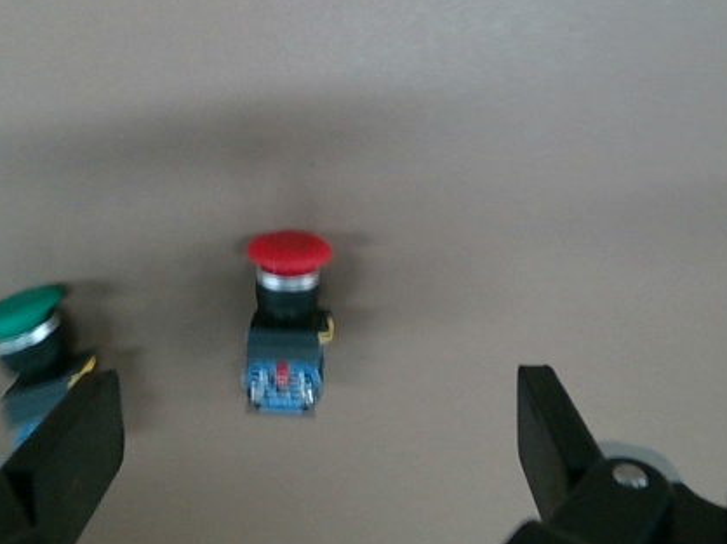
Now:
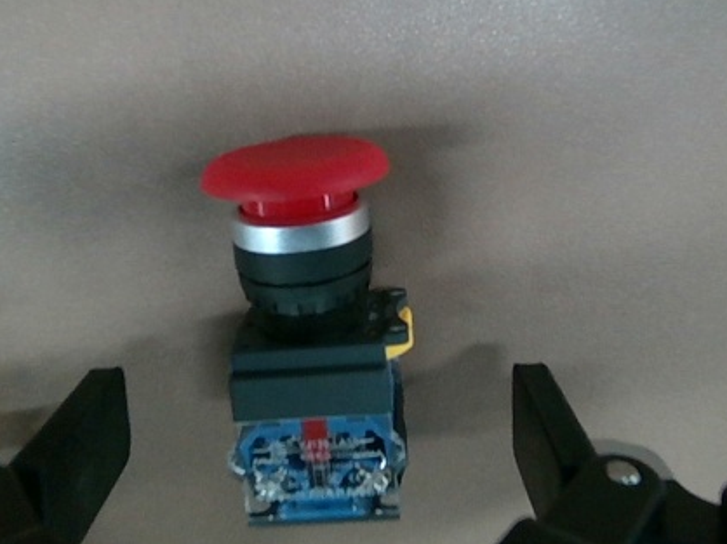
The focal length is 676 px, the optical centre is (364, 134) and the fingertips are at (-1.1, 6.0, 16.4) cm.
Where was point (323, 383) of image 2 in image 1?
[289, 350]
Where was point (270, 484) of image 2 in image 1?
[258, 393]
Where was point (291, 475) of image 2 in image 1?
[268, 389]
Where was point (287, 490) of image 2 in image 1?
[266, 397]
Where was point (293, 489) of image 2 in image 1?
[268, 396]
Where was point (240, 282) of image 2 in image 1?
[256, 295]
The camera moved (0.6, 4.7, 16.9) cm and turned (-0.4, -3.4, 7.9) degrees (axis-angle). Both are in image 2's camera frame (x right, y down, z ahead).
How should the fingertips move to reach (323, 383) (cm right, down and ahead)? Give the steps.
Match in image 1: (289, 350)
Lens distortion: small
With the camera's turn undone = (289, 350) rotated by (0.4, 3.4, -7.9) degrees = (359, 350)
Shift in x = 359 - 323 = 36 px
Pixels from centre = 359 - 364 = -5 px
Depth = (focal length * move right - pixels from centre * move ahead) / shift = (676 * 0.6 - (-5) * 16.9) / 36 = (405.6 - (-84.5)) / 36 = 490.1 / 36 = 13.6 cm
Right of the camera = (x - centre x) * depth / focal length = (323 - 364) * 13.6 / 676 = -0.8 cm
Down from the camera = (y - centre y) * depth / focal length = (383 - 134) * 13.6 / 676 = 5.0 cm
From the fingertips = (right, down, depth) - fingertips = (-0.8, 5.0, 13.6) - (-1.1, 6.0, 16.4) = (0.3, -1.0, -2.8) cm
Between the fingers? maybe
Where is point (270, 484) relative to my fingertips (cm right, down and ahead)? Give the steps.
Match in image 1: (258, 393)
Lens distortion: small
With the camera's turn undone = (258, 393) rotated by (0.4, 3.4, -7.9) degrees = (335, 395)
Shift in y = 395 - 484 = -89 px
Pixels from centre = 395 - 134 = 261 px
Depth = (focal length * move down - pixels from centre * move ahead) / shift = (676 * 4.7 - 261 * 16.9) / (-89) = (3177.2 - 4410.9) / (-89) = -1233.7 / (-89) = 13.9 cm
Right of the camera = (x - centre x) * depth / focal length = (270 - 364) * 13.9 / 676 = -1.9 cm
Down from the camera = (y - centre y) * depth / focal length = (484 - 134) * 13.9 / 676 = 7.2 cm
From the fingertips = (right, down, depth) - fingertips = (-1.9, 7.2, 13.9) - (-1.1, 6.0, 16.4) = (-0.8, 1.2, -2.5) cm
Between the fingers? maybe
